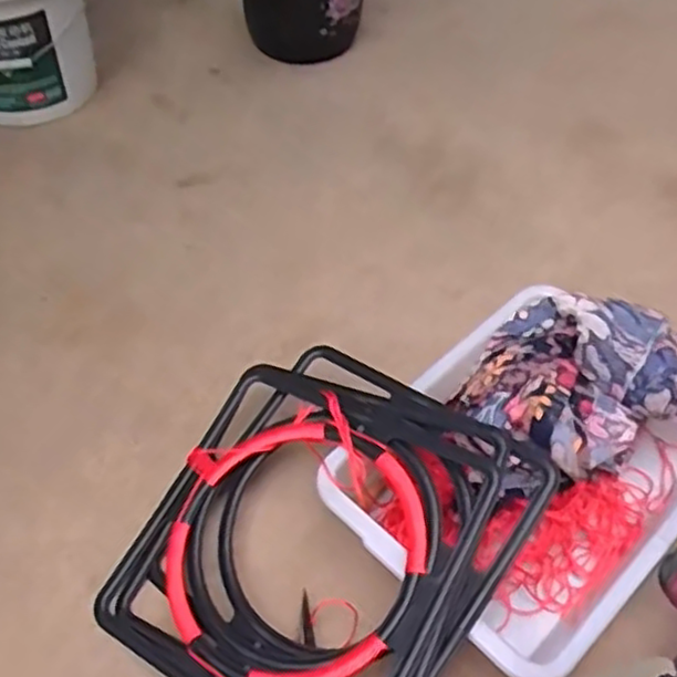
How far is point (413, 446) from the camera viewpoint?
0.788 meters

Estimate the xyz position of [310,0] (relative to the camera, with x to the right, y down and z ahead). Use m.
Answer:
(-0.051, -0.589, 1.336)

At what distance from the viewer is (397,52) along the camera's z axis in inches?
57.38

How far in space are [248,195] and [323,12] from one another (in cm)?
39.6

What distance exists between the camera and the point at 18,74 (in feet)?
3.948

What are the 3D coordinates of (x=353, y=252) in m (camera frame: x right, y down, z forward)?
(0.021, -0.127, 1.128)

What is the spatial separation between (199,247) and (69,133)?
330mm

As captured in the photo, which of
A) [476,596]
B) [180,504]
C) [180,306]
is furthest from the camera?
[180,306]

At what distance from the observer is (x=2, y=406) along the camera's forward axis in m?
0.962

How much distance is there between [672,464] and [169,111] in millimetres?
1018

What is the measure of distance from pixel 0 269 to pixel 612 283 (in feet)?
2.789

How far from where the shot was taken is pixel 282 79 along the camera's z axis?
1.409 m

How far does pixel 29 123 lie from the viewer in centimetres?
126.7

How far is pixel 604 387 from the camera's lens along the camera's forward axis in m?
0.857

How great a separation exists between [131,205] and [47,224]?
0.449 ft

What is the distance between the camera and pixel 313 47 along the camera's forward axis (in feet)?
4.583

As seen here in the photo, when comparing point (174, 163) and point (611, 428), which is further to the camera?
point (174, 163)

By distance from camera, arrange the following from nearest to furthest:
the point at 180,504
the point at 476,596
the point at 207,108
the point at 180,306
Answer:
1. the point at 476,596
2. the point at 180,504
3. the point at 180,306
4. the point at 207,108

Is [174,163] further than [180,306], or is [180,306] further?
[174,163]

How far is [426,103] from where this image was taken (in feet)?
4.497

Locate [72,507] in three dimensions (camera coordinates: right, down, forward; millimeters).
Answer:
(-313, 198, 867)

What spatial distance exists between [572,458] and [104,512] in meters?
0.519

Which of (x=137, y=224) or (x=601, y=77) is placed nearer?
(x=137, y=224)
